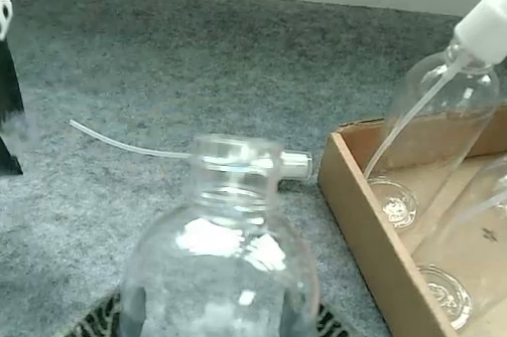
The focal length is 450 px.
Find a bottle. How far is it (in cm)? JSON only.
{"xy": [448, 98], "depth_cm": 19.7}
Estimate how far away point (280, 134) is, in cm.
31.0
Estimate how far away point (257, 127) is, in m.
0.314
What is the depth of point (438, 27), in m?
0.389
